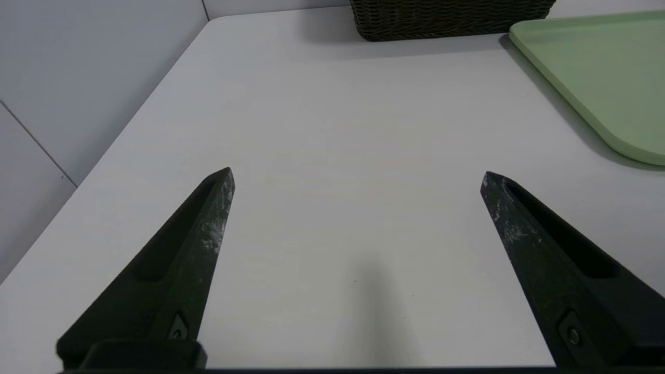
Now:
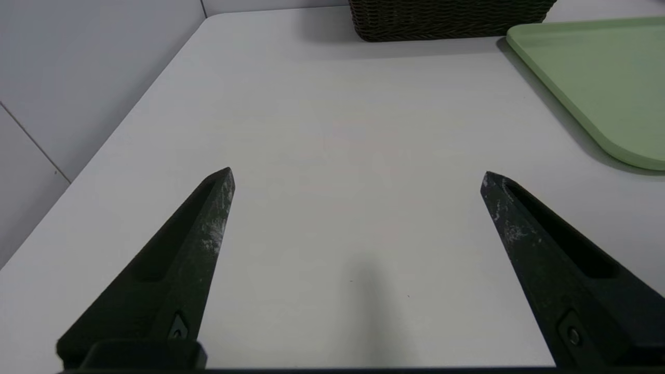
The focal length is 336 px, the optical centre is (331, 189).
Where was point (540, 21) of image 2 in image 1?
[543, 16]
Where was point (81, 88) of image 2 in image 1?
[86, 92]
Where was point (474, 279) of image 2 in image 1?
[477, 278]
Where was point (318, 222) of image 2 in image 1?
[321, 222]
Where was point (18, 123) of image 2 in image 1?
[25, 129]
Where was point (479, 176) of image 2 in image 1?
[480, 176]
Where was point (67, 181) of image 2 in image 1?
[74, 185]
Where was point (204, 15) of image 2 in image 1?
[207, 18]
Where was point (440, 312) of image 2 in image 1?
[443, 311]
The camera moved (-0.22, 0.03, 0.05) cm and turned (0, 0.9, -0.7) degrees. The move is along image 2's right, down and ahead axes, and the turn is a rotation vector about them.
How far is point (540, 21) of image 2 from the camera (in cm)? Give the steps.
Same point in image 1: (543, 16)
Lens distortion: small
With the camera's turn undone = (543, 16) rotated by (0, -0.9, 0.7) degrees = (538, 20)
Parallax in x = 538 - 540 = -2 px, too small to triangulate
Depth ≈ 41.7 cm
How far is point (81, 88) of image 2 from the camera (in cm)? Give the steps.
Same point in image 1: (86, 92)
Lens distortion: small
With the camera's turn undone = (86, 92) rotated by (0, -0.9, 0.7) degrees = (79, 88)
Parallax in x = 79 - 81 = -2 px, too small to triangulate
Depth ≈ 30.4 cm
